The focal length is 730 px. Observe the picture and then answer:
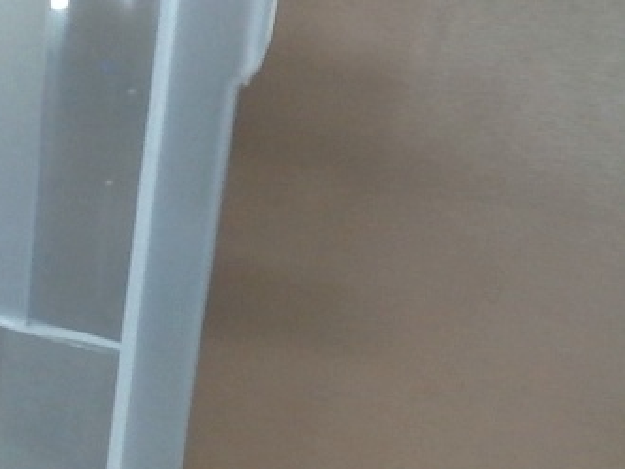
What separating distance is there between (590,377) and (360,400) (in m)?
0.093

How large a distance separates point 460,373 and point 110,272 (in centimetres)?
15.0

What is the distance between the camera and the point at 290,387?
0.317m

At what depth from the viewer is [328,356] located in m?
0.311

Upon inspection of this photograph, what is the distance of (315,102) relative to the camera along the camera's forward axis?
0.955ft

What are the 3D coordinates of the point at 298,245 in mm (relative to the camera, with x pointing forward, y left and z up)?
(304, 6, -5)

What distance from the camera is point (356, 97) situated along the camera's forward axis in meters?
0.288

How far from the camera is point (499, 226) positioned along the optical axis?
0.288m

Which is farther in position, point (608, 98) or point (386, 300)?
point (386, 300)

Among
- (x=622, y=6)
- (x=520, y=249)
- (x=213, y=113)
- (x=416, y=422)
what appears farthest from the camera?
(x=416, y=422)

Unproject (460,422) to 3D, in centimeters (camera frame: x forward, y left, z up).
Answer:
(30.7, -6.2, -8.0)

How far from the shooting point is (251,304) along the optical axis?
31.2cm

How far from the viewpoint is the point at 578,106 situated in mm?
276

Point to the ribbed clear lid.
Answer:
[181, 210]

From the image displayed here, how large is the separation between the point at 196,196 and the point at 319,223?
117mm

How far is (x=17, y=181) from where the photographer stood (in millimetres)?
284

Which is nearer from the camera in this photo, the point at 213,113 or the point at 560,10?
the point at 213,113

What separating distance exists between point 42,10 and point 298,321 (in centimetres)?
15.8
